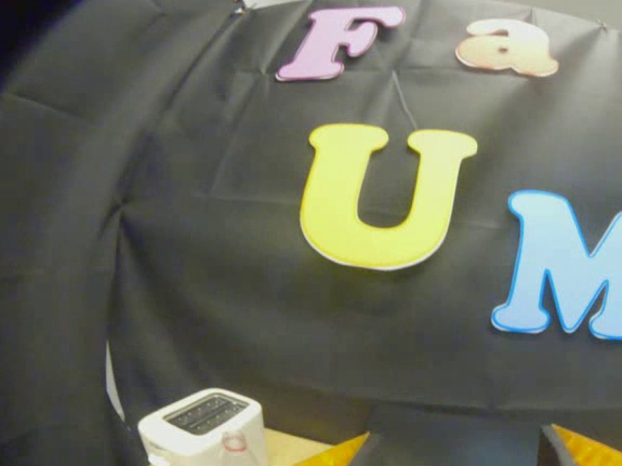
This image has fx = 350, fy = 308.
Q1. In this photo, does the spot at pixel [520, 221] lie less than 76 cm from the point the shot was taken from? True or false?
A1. True.

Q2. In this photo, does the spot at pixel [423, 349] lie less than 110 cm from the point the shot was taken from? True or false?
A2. True.

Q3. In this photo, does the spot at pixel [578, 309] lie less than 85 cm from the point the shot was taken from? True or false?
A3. True.

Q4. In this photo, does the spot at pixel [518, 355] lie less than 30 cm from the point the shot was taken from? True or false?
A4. False.

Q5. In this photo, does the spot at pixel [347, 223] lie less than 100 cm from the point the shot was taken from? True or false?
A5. True.

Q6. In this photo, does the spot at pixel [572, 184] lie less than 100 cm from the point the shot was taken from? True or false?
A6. True.

